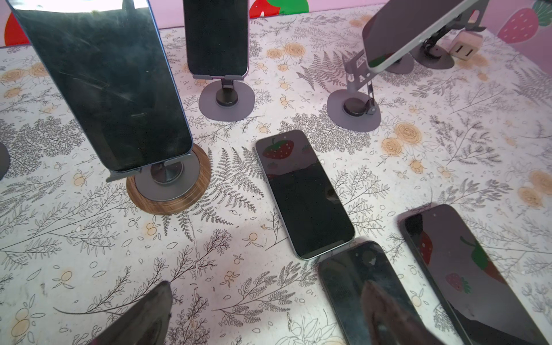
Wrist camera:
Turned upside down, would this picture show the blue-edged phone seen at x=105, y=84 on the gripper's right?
yes
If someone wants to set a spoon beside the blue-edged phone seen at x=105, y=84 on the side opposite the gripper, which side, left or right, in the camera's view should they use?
left
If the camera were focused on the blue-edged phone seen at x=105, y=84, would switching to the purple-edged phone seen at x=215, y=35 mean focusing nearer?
no
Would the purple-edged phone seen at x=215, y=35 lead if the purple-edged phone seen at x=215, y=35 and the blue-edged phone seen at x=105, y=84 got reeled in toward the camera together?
no
